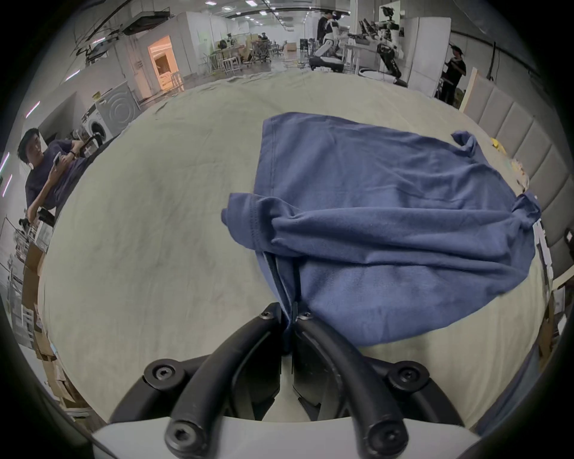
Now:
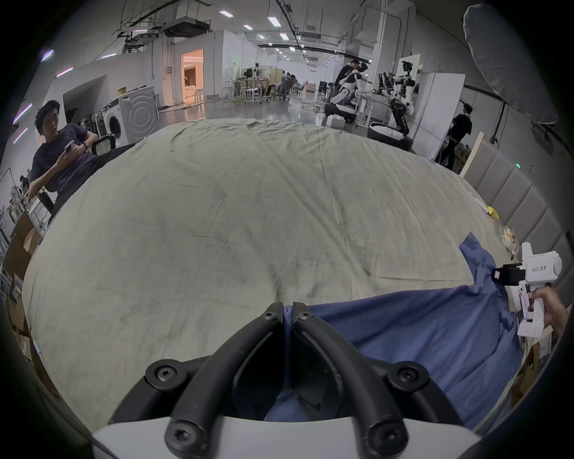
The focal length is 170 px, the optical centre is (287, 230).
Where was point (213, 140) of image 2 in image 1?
[196, 100]
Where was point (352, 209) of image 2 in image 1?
[347, 120]
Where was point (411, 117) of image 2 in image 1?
[401, 61]
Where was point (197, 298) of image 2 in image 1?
[186, 218]
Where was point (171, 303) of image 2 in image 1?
[160, 232]
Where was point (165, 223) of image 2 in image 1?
[154, 169]
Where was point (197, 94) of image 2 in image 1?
[174, 78]
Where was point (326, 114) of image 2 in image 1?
[312, 67]
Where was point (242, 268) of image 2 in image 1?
[233, 178]
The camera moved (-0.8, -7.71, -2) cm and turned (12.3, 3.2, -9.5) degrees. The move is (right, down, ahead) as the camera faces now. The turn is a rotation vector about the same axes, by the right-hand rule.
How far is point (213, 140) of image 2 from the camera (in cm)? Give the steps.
Same point in image 1: (196, 100)
Lens distortion: too large to triangulate
Estimated depth ~ 49.7 cm
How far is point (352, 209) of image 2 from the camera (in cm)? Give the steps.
Same point in image 1: (347, 120)
Lens distortion: too large to triangulate
Estimated depth ~ 30.9 cm
